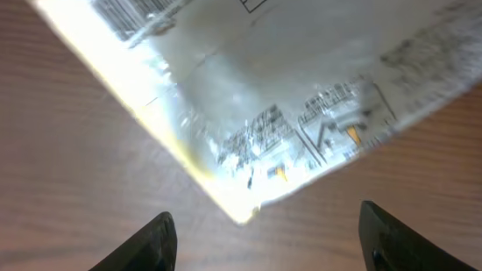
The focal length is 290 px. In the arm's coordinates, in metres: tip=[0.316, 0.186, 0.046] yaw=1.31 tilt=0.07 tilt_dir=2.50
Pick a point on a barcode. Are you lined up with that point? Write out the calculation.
Barcode: pixel (139, 2)
Going straight down, the gripper lands at: (257, 193)
Error right in the image ≈ -0.034 m
Error up in the image ≈ 0.071 m
Image right, in the arm's axes = (cos(yaw), sin(yaw)) = (cos(1.31), sin(1.31)) = (0.258, 0.966)
Image up, in the arm's axes = (-sin(yaw), cos(yaw)) = (-0.966, 0.258)
Move = error right × image right + error up × image up = -0.034 × (0.258, 0.966) + 0.071 × (-0.966, 0.258) = (-0.077, -0.015) m
Target = tip + move = (0.316, 0.186) + (-0.077, -0.015) = (0.239, 0.171) m
Length of the move = √((-0.077)² + (-0.015)²) = 0.078 m
Lined up (within 0.02 m)? 0.078 ≥ 0.02, so no
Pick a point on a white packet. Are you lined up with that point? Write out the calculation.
White packet: pixel (270, 86)
Going straight down, the gripper lands at: (257, 193)
Error right in the image ≈ 0.005 m
Error up in the image ≈ 0.045 m
Image right, in the arm's axes = (cos(yaw), sin(yaw)) = (cos(1.31), sin(1.31)) = (0.258, 0.966)
Image up, in the arm's axes = (-sin(yaw), cos(yaw)) = (-0.966, 0.258)
Move = error right × image right + error up × image up = 0.005 × (0.258, 0.966) + 0.045 × (-0.966, 0.258) = (-0.042, 0.016) m
Target = tip + move = (0.316, 0.186) + (-0.042, 0.016) = (0.274, 0.202) m
Length of the move = √((-0.042)² + 0.016²) = 0.045 m
Lined up (within 0.02 m)? 0.045 ≥ 0.02, so no
